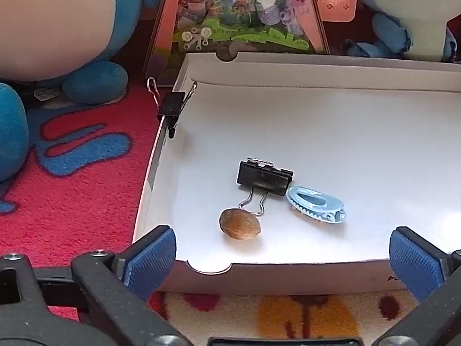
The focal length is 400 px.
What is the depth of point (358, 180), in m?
0.276
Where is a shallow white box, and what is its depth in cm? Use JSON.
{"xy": [330, 62], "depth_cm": 36.1}
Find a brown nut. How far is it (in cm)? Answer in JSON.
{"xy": [239, 226], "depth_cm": 21.7}
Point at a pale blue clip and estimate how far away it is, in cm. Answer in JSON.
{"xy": [317, 207], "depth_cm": 23.5}
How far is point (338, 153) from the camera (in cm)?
29.9
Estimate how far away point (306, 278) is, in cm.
18.5
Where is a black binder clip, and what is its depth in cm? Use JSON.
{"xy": [264, 175], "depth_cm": 25.1}
